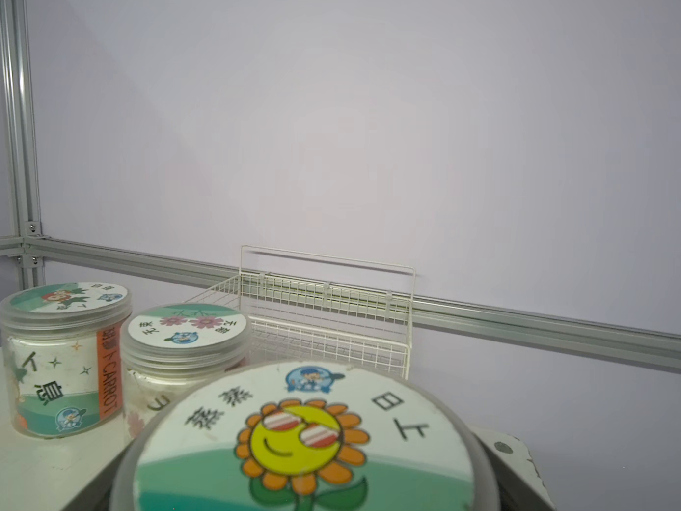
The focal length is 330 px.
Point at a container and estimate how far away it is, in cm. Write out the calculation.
Position in the image: (304, 461)
Endpoints: (121, 462), (489, 462)
Apparent size = 489 − 121 = 368 px
True size ≈ 7.9 cm
Depth = focal length × true size ÷ apparent size = 330 × 7.9 ÷ 368 = 7.1 cm
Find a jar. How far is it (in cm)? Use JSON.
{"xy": [186, 342], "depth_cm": 19.4}
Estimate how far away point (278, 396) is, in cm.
9.4
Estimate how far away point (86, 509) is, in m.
0.068
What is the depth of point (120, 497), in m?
0.063
